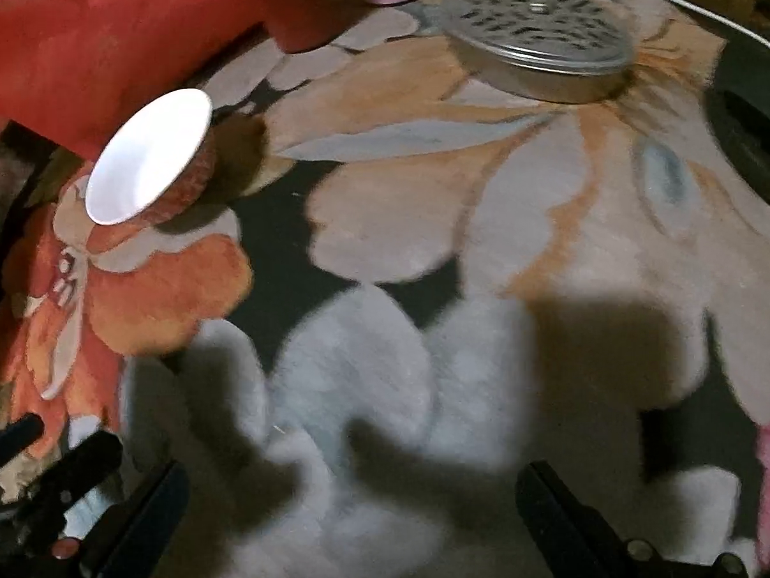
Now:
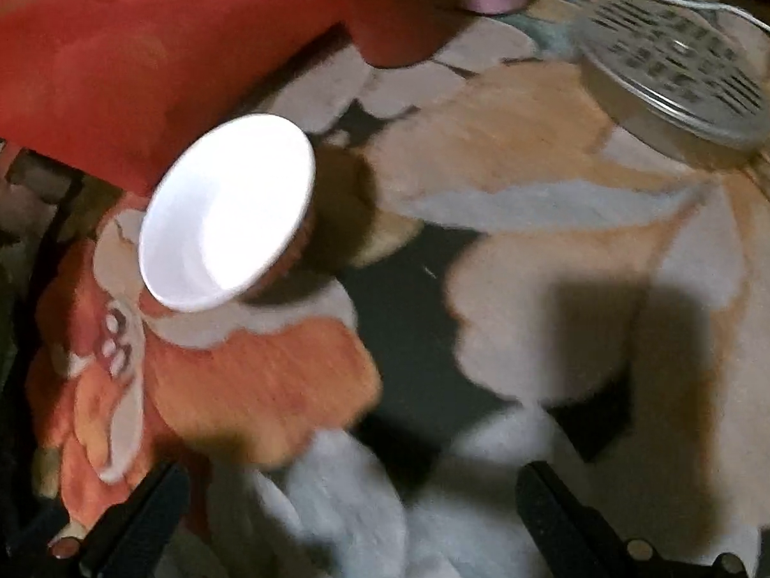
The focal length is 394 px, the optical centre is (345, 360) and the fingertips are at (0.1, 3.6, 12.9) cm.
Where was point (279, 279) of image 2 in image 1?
[186, 209]
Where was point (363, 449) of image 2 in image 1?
[236, 331]
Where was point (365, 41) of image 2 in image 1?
[278, 33]
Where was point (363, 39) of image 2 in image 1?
[277, 32]
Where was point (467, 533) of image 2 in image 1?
[315, 397]
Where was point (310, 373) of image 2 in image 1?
[203, 278]
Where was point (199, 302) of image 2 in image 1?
[122, 221]
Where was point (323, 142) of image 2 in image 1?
[235, 112]
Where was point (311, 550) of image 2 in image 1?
[193, 424]
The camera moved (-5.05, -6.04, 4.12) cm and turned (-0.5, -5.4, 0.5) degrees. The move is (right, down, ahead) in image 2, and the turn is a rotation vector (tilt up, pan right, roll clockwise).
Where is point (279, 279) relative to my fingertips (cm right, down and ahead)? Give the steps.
Match in image 1: (186, 209)
Lens distortion: too large to triangulate
Estimated depth ≈ 21.9 cm
Right of the camera ≈ -3.8 cm
Down from the camera ≈ -4.6 cm
From the fingertips = (right, down, depth) - fingertips = (-3.8, -4.6, 21.9) - (0.1, 3.6, 12.9) = (-3.9, -8.2, 9.0) cm
Between the fingers? no
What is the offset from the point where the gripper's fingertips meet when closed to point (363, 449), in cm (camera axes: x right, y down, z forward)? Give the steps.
Match in image 1: (236, 331)
Lens distortion: small
Corrected for the turn = (236, 331) rotated by (0.5, 5.4, -0.5) degrees = (275, 329)
Disparity in y = 329 - 449 = -120 px
Pixels from centre = 329 - 360 = -31 px
Depth = (focal length × move down - pixels from centre × move ahead) / disparity = (394 × (-6.04) - (-31) × 4.12) / (-120) = (-2379.76 - (-127.72)) / (-120) = -2252.04 / (-120) = 18.8 cm
Right of the camera ≈ 0.9 cm
Down from the camera ≈ 4.4 cm
From the fingertips = (right, down, depth) - fingertips = (0.9, 4.4, 18.8) - (0.1, 3.6, 12.9) = (0.8, 0.8, 5.9) cm
Between the fingers? no
